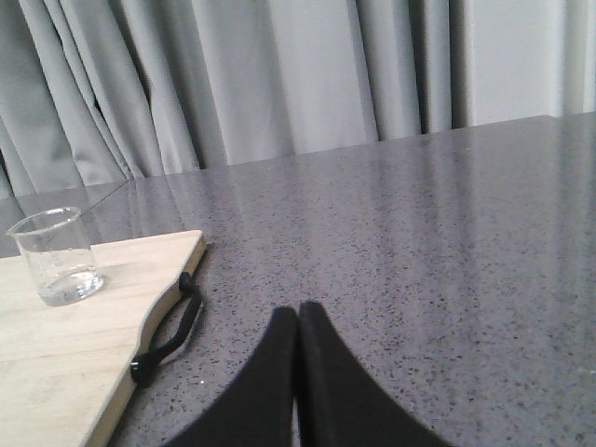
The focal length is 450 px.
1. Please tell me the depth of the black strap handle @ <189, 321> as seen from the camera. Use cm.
30.2
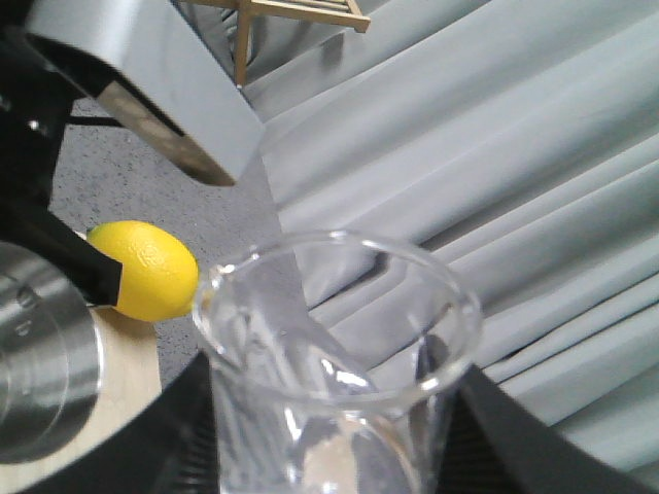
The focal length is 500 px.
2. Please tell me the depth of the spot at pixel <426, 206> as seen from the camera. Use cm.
70.3
